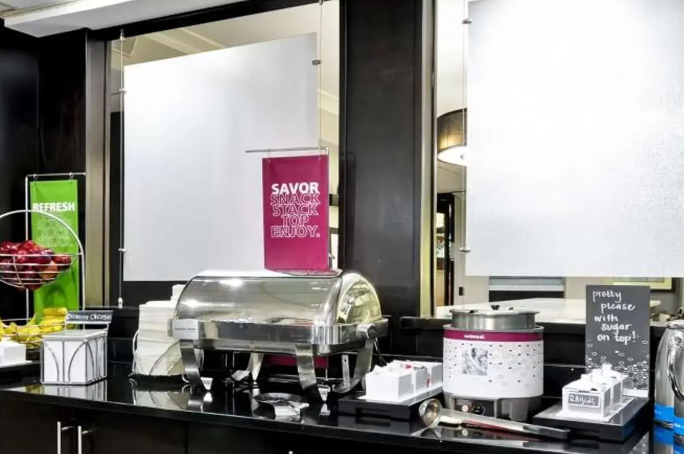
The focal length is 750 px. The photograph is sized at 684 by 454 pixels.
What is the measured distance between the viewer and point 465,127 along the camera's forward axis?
2.93 metres

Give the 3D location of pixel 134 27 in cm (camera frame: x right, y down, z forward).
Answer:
(-99, -94, 372)

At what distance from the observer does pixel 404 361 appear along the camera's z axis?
2.50 metres

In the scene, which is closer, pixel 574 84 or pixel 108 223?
pixel 574 84

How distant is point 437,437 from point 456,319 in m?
0.41

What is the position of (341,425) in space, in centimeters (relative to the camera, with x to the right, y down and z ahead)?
(0, 55, 204)

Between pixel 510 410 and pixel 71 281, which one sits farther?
pixel 71 281

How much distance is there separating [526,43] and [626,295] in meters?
1.10

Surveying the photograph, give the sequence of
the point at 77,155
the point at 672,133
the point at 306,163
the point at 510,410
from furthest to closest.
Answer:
the point at 77,155, the point at 306,163, the point at 672,133, the point at 510,410

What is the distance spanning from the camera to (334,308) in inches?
95.5

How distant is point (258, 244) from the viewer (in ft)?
10.7

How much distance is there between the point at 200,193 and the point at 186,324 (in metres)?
0.96

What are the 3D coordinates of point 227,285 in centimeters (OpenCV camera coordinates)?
(-41, 22, 267)

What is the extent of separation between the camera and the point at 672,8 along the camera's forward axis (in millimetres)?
2602

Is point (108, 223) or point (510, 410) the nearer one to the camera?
point (510, 410)

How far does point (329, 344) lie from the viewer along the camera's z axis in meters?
2.35

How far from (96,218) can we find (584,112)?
7.54ft

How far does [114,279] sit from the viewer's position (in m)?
3.65

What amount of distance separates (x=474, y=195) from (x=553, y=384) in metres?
0.77

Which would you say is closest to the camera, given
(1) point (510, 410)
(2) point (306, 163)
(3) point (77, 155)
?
(1) point (510, 410)

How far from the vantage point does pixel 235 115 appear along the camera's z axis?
3.38 meters

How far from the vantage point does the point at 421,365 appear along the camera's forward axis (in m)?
2.37

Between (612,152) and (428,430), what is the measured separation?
127cm
